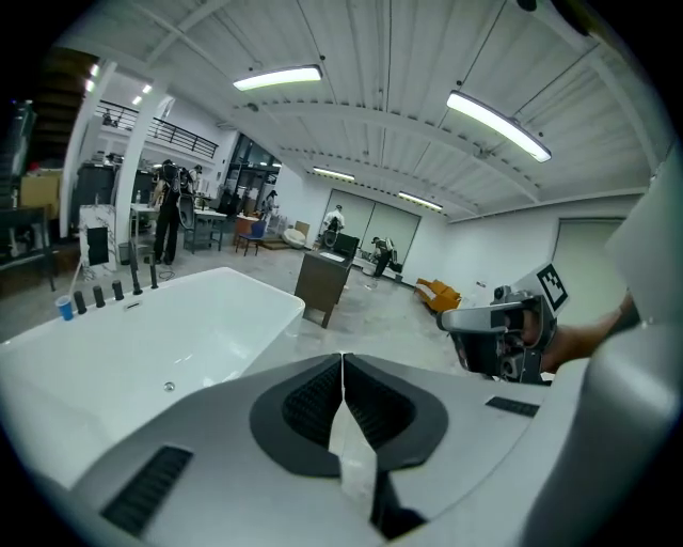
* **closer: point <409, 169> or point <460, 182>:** point <460, 182>
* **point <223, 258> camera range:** 2.68 m
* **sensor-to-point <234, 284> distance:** 1.01 m
